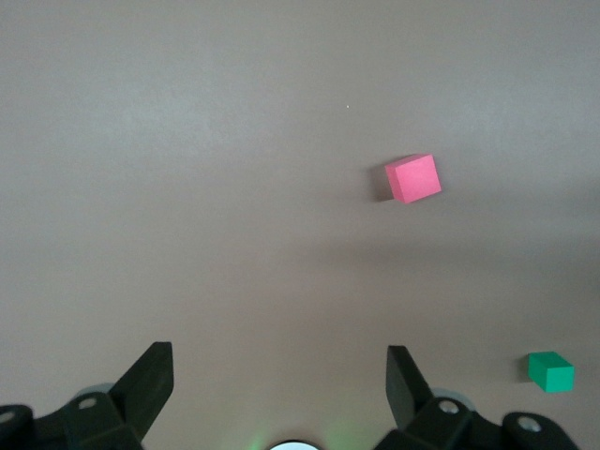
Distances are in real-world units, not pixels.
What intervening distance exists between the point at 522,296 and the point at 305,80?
1.797 ft

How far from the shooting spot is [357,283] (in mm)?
650

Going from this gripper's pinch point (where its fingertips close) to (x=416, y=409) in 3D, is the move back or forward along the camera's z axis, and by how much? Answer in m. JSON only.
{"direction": "back", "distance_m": 0.051}

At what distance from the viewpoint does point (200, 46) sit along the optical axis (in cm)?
56.0

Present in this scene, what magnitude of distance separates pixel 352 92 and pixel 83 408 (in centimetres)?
56.8

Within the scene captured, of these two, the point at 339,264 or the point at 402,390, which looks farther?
the point at 339,264

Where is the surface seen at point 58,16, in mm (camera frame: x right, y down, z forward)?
(-368, -321, 544)

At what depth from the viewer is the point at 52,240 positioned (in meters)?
0.616

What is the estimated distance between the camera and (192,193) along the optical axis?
1.993 feet

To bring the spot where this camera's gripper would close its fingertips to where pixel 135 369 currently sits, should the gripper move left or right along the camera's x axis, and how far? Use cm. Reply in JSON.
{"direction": "left", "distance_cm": 4.8}

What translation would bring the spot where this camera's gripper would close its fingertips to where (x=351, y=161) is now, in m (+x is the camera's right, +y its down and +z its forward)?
(0.090, -0.174, 0.440)

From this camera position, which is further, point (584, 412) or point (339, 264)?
point (584, 412)

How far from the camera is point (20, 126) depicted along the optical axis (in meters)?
0.575

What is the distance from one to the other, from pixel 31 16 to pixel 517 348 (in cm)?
99.4

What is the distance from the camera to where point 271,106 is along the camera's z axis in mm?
582

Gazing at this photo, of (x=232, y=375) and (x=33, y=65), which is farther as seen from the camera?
(x=232, y=375)

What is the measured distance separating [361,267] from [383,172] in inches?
6.66

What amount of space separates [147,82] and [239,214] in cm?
25.2

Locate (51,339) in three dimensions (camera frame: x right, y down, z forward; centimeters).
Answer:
(-45.8, 20.2, 65.5)

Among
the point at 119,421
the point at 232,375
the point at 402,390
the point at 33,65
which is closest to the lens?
the point at 119,421

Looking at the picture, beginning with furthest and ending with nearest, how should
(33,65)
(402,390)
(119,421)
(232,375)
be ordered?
(232,375) → (33,65) → (402,390) → (119,421)

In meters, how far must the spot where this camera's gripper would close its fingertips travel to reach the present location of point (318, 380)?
0.573

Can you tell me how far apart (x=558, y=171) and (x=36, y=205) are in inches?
34.93

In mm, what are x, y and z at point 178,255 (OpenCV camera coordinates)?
(-216, 46, 629)

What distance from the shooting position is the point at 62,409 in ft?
0.341

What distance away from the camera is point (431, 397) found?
0.378 ft

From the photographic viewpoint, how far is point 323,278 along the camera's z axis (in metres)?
0.646
